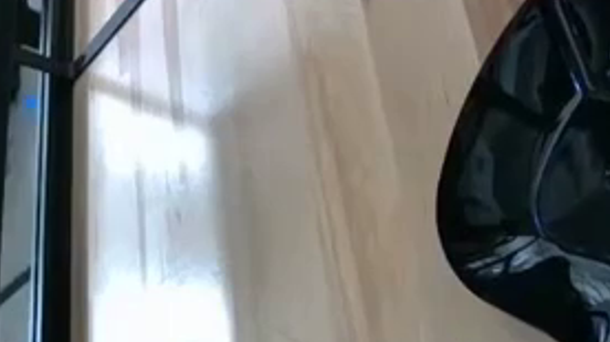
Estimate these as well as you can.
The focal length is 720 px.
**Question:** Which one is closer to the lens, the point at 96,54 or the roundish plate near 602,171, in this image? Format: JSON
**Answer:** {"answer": "roundish plate near 602,171"}

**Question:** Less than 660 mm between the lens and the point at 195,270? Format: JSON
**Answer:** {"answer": true}

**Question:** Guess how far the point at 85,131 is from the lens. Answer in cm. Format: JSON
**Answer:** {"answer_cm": 53.4}

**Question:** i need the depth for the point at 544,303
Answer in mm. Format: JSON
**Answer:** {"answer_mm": 191}

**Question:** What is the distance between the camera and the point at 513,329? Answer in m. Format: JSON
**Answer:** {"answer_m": 0.222}

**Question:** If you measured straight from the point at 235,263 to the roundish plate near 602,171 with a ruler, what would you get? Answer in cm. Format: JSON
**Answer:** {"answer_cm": 19.3}

